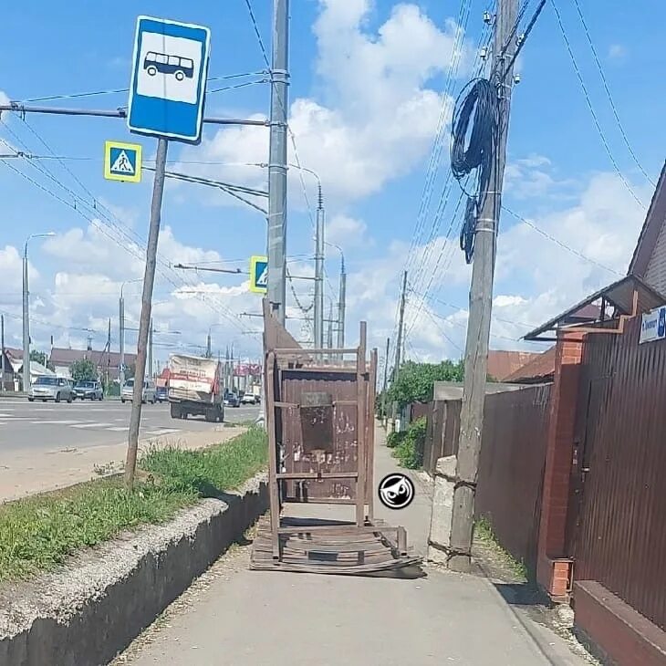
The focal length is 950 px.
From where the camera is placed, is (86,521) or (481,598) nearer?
(86,521)

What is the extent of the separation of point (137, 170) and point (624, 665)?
11.2m

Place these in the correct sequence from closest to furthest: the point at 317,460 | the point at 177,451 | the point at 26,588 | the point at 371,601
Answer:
the point at 26,588 → the point at 371,601 → the point at 317,460 → the point at 177,451

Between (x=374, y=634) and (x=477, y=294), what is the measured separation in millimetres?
4764

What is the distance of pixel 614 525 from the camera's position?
711 cm

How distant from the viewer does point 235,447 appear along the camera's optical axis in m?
16.8

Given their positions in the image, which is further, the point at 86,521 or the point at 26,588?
the point at 86,521

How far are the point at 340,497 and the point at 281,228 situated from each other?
9118mm

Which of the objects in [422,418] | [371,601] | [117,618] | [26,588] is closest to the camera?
[26,588]

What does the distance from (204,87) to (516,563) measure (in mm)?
6353

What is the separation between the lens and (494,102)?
1071 cm

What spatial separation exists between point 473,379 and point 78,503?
486 cm

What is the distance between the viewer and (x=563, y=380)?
355 inches

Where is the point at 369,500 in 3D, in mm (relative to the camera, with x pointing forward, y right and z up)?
(11023, 417, -1936)

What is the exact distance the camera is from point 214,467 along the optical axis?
39.7 feet

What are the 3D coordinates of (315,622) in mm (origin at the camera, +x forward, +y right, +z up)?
(7328, -137, -2227)

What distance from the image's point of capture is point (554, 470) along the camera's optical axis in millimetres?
8945

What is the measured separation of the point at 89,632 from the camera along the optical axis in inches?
207

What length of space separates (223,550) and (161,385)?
171ft

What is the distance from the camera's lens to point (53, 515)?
680 cm

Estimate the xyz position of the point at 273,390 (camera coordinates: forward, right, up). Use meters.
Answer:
(10.30, -0.65, -0.62)

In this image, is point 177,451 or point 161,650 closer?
point 161,650

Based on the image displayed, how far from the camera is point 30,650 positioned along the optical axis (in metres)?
4.32
